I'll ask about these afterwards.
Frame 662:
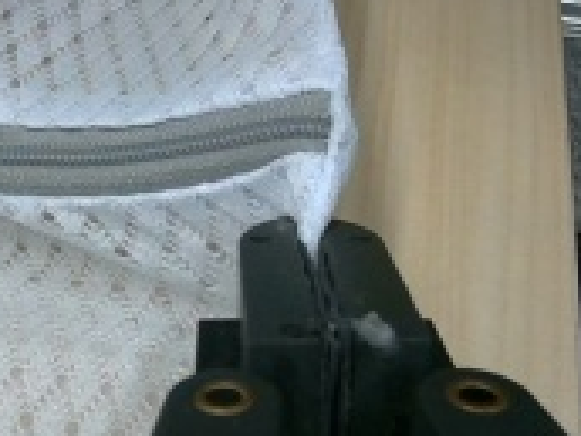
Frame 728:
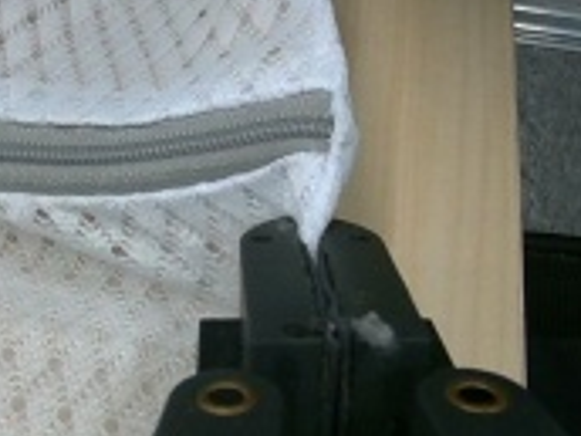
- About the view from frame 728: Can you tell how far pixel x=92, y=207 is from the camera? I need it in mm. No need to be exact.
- Looks like 140 mm.
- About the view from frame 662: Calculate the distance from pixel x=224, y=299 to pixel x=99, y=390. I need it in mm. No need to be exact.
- Looks like 25 mm.
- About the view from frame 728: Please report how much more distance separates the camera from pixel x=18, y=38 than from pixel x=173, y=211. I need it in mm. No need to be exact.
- About 33 mm further away.
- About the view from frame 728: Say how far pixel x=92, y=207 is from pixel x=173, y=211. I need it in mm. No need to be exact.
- About 16 mm.
